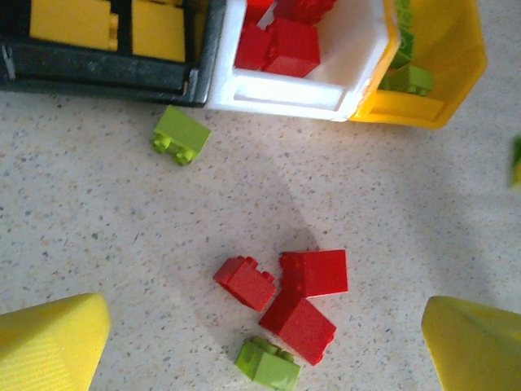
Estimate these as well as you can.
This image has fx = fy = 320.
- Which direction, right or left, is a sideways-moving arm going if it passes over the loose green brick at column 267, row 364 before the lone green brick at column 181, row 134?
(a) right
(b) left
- (b)
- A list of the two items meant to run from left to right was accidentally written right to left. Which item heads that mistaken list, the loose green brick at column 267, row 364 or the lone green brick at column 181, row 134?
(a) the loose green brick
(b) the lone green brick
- (a)
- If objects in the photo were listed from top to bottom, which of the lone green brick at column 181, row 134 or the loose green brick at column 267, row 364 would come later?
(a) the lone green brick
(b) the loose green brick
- (b)
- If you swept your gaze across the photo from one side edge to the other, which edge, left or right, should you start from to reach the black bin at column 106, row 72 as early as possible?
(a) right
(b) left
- (b)
